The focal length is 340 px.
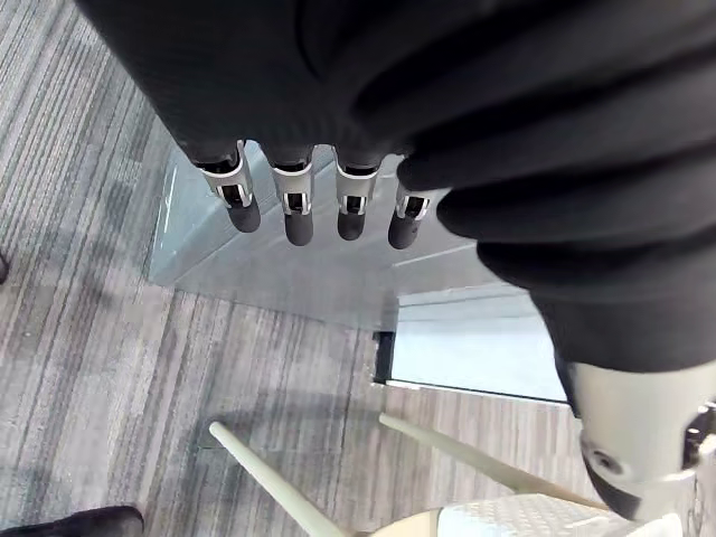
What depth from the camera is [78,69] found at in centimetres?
51.5

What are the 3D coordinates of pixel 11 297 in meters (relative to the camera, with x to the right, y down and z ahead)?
(-0.491, 0.022, 0.455)

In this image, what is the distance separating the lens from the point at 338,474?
0.739 meters

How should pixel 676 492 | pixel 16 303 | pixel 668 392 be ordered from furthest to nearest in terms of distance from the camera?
pixel 16 303, pixel 676 492, pixel 668 392

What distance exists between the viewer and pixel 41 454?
46.0cm

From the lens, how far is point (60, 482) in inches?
18.45

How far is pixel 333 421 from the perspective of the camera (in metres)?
0.745

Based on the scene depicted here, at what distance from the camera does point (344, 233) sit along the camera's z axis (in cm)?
16.6

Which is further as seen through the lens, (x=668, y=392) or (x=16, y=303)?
(x=16, y=303)

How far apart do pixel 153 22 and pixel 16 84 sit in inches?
26.83

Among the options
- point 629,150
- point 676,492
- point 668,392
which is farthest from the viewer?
point 676,492

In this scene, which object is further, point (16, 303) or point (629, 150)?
point (16, 303)

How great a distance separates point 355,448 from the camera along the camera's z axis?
30.37 inches

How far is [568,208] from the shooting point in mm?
52

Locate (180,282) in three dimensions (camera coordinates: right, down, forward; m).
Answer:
(-0.299, 0.003, 0.535)

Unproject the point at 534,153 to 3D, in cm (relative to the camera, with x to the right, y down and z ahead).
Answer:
(2.3, -1.8, 4.8)

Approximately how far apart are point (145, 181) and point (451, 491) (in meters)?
1.042

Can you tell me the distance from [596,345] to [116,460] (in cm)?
66.4

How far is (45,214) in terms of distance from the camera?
18.97 inches

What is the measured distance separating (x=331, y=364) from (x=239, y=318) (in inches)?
8.99

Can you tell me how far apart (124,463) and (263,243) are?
456mm

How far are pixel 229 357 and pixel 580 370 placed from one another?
62.5 cm
